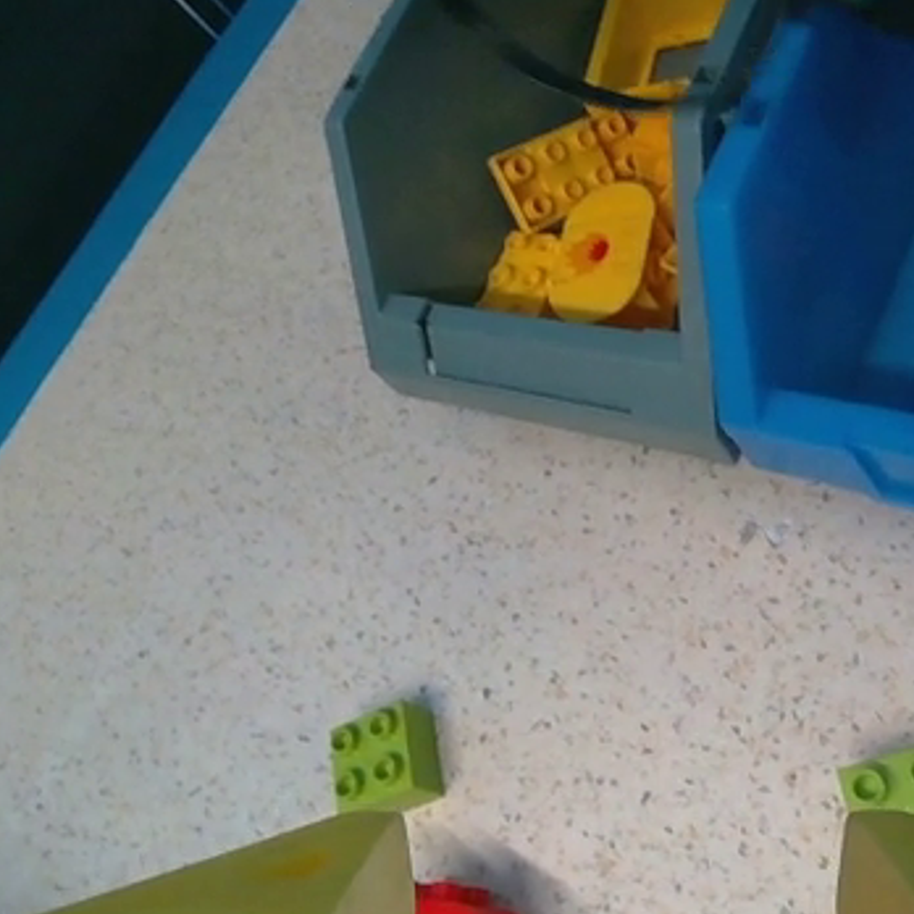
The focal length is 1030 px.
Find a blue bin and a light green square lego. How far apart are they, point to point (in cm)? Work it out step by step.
Blue bin: at (870, 148), depth ~ 31.7 cm
Light green square lego: at (384, 757), depth ~ 34.4 cm
Offset in the image plane ~ 25.0 cm
Depth offset = 34.4 - 31.7 = 2.7 cm
Straight-line distance = sqrt(offset in the image plane**2 + depth offset**2) = sqrt(25.0**2 + 2.7**2) = 25.1 cm
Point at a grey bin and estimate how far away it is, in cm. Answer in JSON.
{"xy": [432, 103], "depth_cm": 37.8}
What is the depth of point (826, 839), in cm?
29.3
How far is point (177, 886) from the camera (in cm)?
7.4
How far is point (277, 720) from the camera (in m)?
0.401
